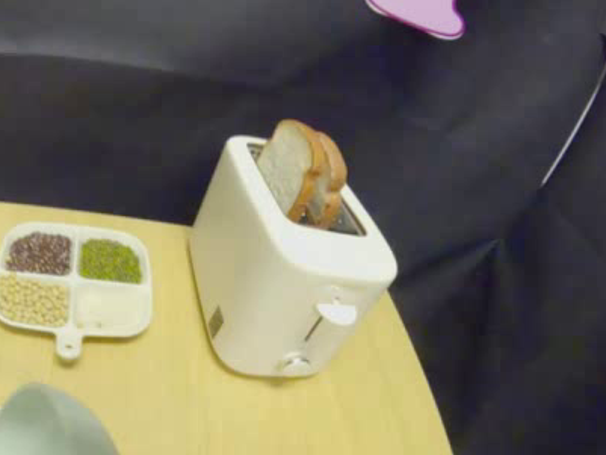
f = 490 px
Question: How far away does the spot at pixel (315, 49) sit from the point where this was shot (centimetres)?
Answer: 64 centimetres

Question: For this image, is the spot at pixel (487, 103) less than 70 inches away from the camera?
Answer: yes

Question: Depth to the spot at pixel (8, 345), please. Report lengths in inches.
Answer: 15 inches

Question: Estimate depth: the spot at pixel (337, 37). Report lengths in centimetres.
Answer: 64 centimetres

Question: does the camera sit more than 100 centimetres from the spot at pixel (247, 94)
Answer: no

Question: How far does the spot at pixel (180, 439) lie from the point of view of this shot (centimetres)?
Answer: 38 centimetres

